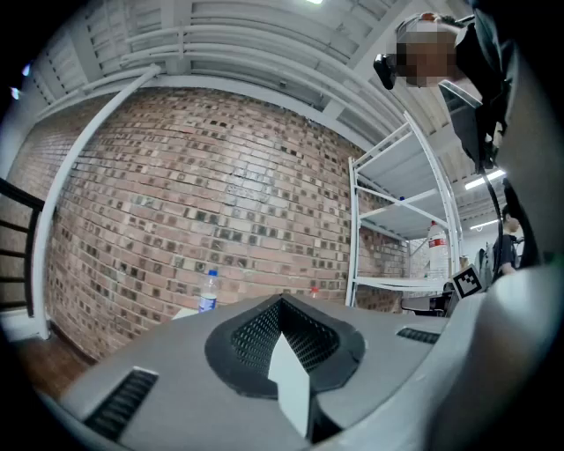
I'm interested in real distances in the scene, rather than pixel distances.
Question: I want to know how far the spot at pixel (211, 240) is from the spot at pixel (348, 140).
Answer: 62 inches

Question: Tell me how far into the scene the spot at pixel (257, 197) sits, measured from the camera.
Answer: 29 inches

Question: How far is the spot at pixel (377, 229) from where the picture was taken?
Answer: 39 inches

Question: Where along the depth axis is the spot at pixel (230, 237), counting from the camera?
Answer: 26 inches

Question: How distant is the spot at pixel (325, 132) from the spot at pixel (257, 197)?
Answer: 39 inches

